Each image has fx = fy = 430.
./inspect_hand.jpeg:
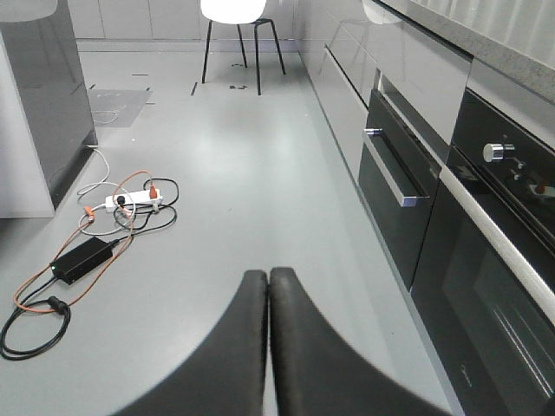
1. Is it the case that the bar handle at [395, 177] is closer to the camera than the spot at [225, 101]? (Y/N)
Y
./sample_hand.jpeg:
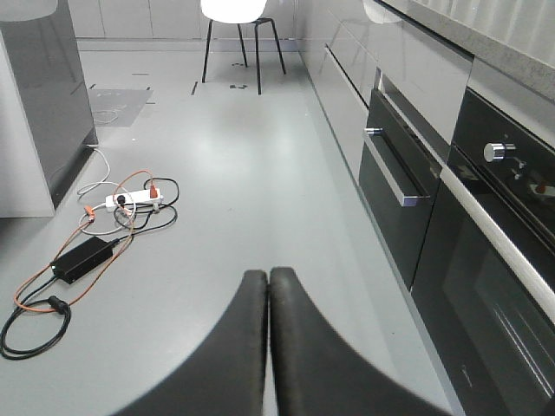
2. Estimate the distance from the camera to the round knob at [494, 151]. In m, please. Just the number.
0.74
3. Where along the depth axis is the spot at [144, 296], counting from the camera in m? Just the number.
1.33
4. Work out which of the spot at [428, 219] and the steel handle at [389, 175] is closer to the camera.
spot at [428, 219]
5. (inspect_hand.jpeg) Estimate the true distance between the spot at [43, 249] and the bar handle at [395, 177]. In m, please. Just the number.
1.22
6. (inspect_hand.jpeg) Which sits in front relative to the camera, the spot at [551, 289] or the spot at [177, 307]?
spot at [551, 289]
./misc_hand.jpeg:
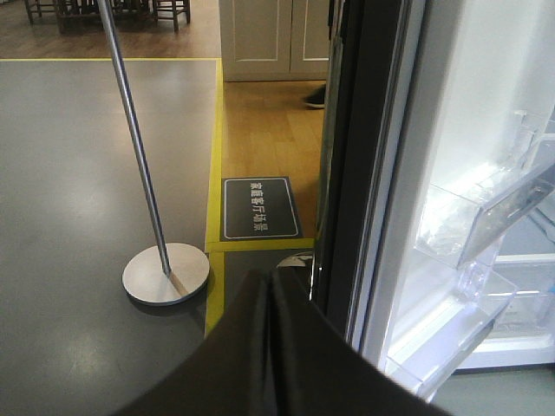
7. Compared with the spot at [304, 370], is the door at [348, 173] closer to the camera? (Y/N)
N
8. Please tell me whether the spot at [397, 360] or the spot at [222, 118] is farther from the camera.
spot at [222, 118]
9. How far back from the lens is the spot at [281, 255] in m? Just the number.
1.50
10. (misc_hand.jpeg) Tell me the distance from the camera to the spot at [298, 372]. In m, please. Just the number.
0.07
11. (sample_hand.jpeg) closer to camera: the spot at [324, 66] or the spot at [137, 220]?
spot at [137, 220]
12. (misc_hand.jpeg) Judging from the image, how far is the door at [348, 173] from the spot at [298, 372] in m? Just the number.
0.40
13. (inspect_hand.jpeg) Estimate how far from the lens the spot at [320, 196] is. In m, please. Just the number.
1.84
